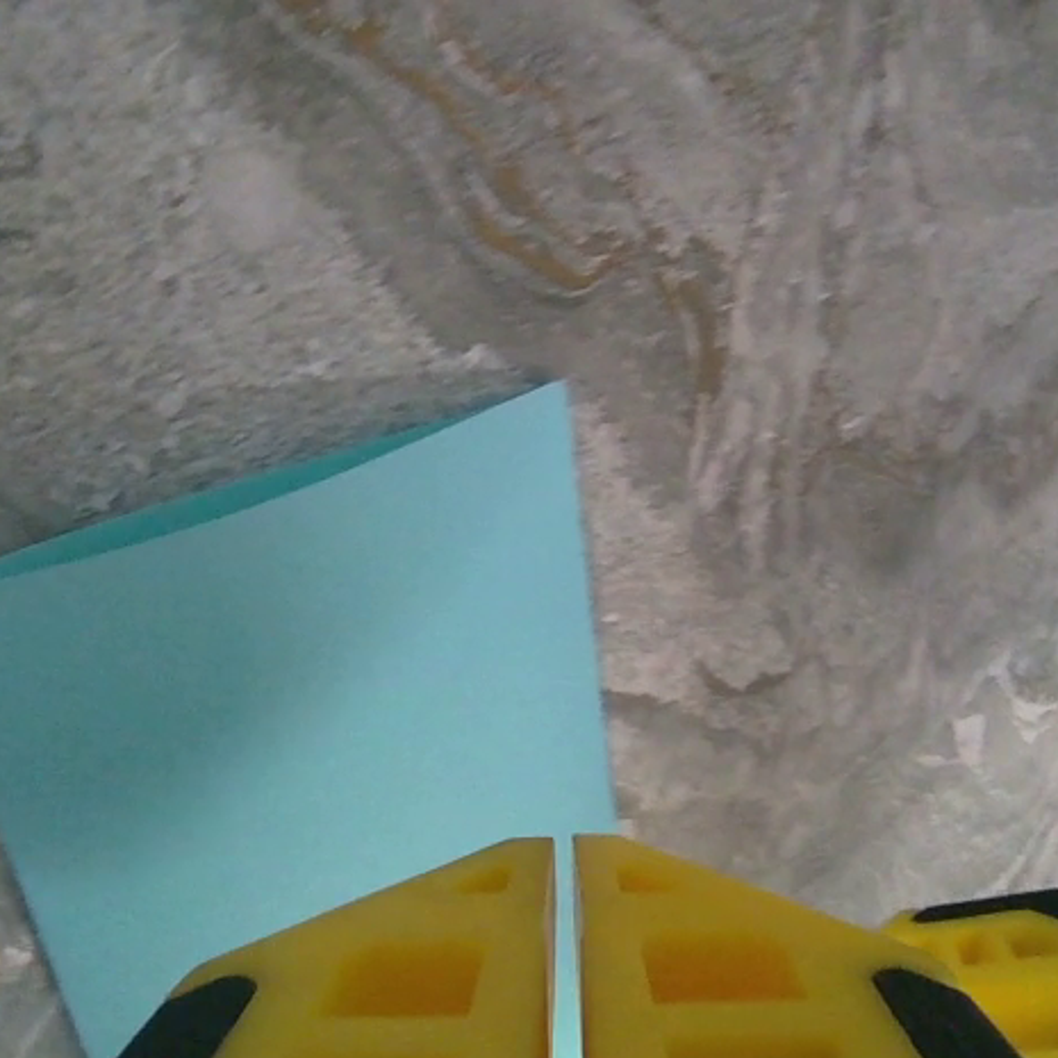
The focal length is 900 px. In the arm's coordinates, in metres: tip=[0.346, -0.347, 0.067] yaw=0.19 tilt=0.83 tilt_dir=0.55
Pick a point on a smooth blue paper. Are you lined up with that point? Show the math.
Smooth blue paper: at (244, 704)
Where the gripper would land if lowered vertically: (313, 752)
Offset right in the picture ≈ -0.010 m
Offset up in the picture ≈ 0.009 m
Picture right, in the arm's axes = (cos(yaw), sin(yaw)) = (cos(0.19), sin(0.19)) = (0.982, 0.189)
Picture up, in the arm's axes = (-sin(yaw), cos(yaw)) = (-0.189, 0.982)
Move = offset right * picture right + offset up * picture up = -0.010 * (0.982, 0.189) + 0.009 * (-0.189, 0.982) = (-0.012, 0.007) m
New position = tip + move = (0.346, -0.347) + (-0.012, 0.007) = (0.334, -0.340) m
Length of the move = sqrt((-0.012)^2 + 0.007^2) = 0.014 m
Lined up (within 0.02 m)? 0.014 < 0.02, so yes
